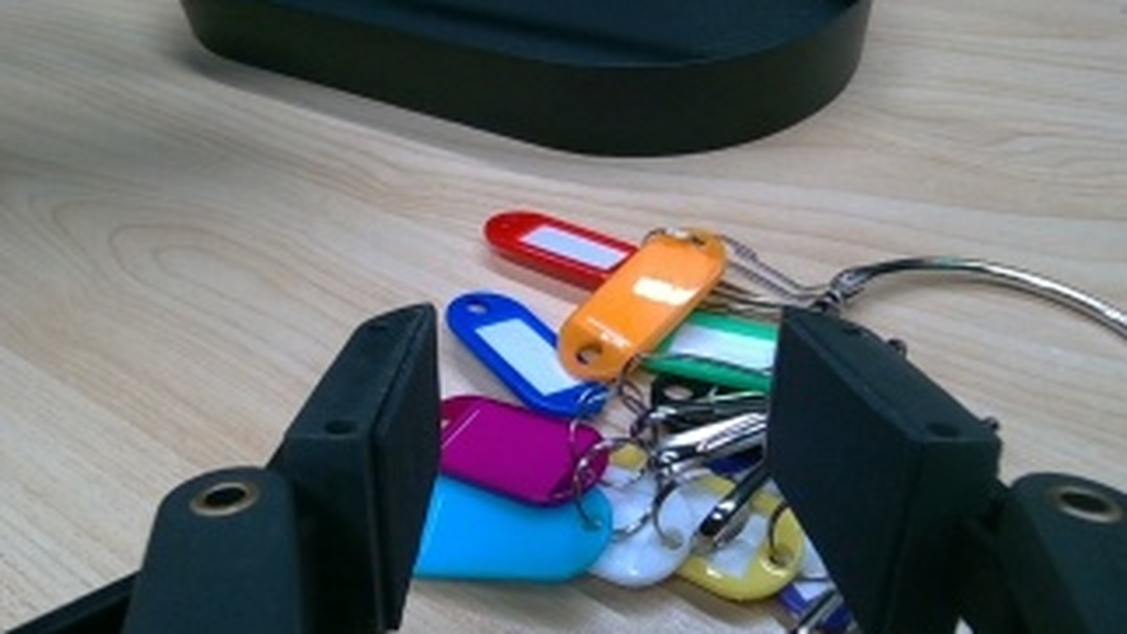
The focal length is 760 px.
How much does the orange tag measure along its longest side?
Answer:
48 millimetres
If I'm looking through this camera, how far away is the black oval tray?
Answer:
282 millimetres
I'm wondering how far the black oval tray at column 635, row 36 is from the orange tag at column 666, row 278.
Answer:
145 millimetres
